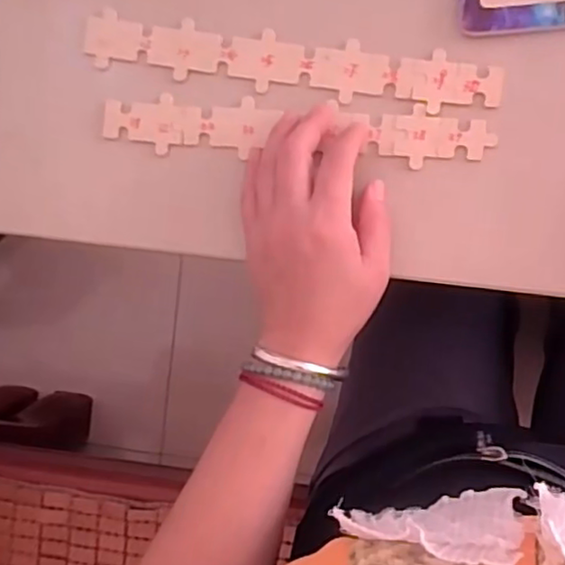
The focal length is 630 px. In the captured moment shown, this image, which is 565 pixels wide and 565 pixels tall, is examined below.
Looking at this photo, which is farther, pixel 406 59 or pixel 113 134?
pixel 113 134

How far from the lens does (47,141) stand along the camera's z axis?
0.46 metres

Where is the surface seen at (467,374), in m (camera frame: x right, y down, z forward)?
(0.141, 0.070, 0.460)

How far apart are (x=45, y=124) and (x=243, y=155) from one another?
0.14 meters

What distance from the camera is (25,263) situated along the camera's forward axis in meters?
1.12

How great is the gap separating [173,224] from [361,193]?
12.3 centimetres

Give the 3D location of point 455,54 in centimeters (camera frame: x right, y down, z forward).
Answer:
(10.6, -13.7, 38.4)

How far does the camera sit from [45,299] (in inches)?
44.60

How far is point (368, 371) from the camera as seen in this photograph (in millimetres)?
479

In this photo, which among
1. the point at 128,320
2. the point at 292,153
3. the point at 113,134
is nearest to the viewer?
the point at 292,153

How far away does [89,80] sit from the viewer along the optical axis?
0.46 meters

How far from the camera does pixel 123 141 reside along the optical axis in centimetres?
44.7

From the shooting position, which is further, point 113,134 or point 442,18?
point 113,134

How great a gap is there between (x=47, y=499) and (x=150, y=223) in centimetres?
35.7

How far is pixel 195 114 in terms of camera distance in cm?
43.6

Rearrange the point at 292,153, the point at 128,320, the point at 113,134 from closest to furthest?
the point at 292,153 < the point at 113,134 < the point at 128,320

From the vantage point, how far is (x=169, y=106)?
442 millimetres

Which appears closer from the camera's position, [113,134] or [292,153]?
[292,153]

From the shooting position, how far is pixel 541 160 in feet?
1.20

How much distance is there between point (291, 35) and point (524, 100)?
15.1 cm

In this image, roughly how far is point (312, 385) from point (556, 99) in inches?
8.76

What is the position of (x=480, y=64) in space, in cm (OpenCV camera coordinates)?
(12.1, -13.1, 38.0)

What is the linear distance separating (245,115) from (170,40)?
7.0cm
